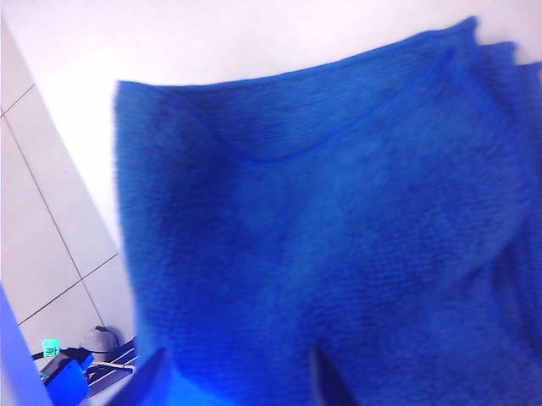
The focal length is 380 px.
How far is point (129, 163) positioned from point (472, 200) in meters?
0.112

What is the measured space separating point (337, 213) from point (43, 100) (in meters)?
0.185

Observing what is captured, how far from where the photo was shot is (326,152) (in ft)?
0.488

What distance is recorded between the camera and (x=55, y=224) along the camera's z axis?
1.175m

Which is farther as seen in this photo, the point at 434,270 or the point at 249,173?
the point at 249,173

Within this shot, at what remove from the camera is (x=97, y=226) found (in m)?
1.123

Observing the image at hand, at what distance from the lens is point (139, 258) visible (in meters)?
0.117

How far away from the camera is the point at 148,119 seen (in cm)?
13.0

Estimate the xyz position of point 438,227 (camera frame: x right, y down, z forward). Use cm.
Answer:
(5.2, 0.8, 12.4)

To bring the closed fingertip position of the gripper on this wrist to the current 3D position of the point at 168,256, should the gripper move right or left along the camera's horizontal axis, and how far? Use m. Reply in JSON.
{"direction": "left", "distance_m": 0.024}

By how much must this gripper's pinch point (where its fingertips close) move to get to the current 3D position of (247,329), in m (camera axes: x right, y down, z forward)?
(0.000, 0.001, 0.020)

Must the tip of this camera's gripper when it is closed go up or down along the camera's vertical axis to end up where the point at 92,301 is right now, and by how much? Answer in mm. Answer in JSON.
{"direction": "down", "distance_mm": 251}

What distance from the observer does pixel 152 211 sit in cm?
12.1

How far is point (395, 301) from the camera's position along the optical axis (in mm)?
119

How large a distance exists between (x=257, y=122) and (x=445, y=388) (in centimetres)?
11.4

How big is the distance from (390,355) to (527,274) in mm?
54

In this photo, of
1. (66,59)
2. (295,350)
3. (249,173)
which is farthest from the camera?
(66,59)

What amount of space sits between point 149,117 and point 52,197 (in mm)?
1234

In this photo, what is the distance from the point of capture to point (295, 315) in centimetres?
11.9

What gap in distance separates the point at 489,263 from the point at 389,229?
1.33 inches

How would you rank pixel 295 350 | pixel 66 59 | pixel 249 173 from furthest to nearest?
1. pixel 66 59
2. pixel 249 173
3. pixel 295 350

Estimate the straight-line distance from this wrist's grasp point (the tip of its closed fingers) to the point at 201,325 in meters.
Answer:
0.021

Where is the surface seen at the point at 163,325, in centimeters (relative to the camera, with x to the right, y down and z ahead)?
(-3.1, 3.5, 10.8)

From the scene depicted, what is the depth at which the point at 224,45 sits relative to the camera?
0.181m

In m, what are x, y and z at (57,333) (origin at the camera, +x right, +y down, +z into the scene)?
(-0.653, 0.394, 1.155)

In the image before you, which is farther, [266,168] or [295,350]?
[266,168]
